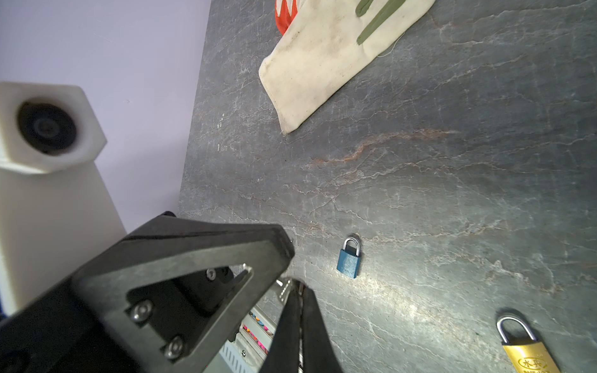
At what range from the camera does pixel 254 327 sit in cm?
37.1

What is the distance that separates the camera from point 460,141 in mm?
200

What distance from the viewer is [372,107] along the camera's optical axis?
0.26m

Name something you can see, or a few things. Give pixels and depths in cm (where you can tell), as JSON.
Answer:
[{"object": "small silver key", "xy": [283, 288]}, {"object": "blue padlock", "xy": [349, 258], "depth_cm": 25.7}]

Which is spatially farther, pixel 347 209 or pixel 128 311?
pixel 347 209

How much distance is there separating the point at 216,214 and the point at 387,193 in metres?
0.36

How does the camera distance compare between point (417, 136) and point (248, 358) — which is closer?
point (417, 136)

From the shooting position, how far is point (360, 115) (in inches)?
10.45

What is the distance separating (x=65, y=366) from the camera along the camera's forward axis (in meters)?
0.08

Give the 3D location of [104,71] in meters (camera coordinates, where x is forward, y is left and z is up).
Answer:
(0.476, 0.436, 0.243)

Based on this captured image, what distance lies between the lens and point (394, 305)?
231 millimetres

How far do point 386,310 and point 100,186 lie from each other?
10.50 inches

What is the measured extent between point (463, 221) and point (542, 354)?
0.319 ft

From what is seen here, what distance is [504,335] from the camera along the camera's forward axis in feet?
0.58

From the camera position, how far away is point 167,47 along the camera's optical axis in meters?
0.55

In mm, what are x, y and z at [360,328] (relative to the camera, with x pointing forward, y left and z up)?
(254, -73, -155)

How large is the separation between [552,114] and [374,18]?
192mm

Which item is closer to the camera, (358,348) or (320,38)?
(358,348)
